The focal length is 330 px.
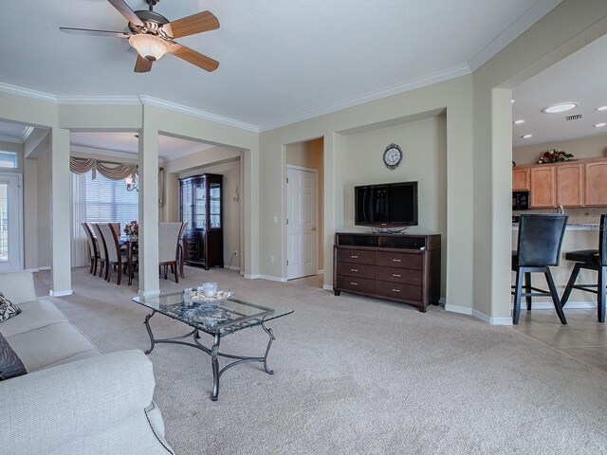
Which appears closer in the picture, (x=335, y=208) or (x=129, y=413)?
(x=129, y=413)

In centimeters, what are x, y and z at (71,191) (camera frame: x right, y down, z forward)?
(-492, -75, 695)

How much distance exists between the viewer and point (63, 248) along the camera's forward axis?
4457 mm

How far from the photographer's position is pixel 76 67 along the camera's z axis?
11.6 feet

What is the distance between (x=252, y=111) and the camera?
195 inches

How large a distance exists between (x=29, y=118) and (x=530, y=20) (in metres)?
5.54

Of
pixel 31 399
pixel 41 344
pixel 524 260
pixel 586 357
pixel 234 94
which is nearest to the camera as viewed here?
pixel 31 399

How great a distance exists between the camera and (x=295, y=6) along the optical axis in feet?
8.23

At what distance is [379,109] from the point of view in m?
4.22

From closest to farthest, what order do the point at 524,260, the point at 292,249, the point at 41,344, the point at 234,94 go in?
1. the point at 41,344
2. the point at 524,260
3. the point at 234,94
4. the point at 292,249

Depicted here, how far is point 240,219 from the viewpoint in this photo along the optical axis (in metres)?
6.90

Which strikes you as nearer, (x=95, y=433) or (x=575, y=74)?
(x=95, y=433)

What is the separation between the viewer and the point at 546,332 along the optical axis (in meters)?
2.97

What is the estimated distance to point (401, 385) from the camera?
2.01 m

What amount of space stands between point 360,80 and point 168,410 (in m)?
3.70

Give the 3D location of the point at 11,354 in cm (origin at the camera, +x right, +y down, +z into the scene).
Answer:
(-97, 43, 109)

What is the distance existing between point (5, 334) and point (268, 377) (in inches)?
58.9

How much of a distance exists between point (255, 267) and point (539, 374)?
440 cm

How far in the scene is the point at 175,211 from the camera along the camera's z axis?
27.4 ft

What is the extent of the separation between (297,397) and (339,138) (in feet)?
12.3

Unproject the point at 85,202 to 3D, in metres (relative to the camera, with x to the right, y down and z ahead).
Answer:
(-4.78, -0.55, 7.20)

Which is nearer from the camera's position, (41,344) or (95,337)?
(41,344)

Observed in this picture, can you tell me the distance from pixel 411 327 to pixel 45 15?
4.08m
